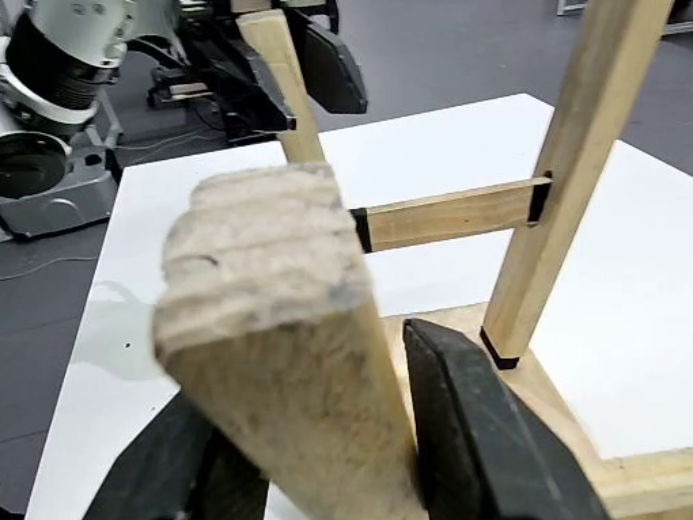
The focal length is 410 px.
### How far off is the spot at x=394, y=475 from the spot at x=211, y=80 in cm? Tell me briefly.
I get 19.7 cm.

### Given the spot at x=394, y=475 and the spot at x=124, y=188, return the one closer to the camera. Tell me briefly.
The spot at x=394, y=475, it seems.

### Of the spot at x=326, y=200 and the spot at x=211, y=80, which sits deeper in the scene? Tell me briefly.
The spot at x=211, y=80 sits farther back.

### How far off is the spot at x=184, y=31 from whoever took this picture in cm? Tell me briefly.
Maybe 21.1 cm.

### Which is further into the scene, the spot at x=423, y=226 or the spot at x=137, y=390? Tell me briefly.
That would be the spot at x=137, y=390.

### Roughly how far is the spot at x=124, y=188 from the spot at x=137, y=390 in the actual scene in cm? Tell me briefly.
Best guess: 41.9 cm.

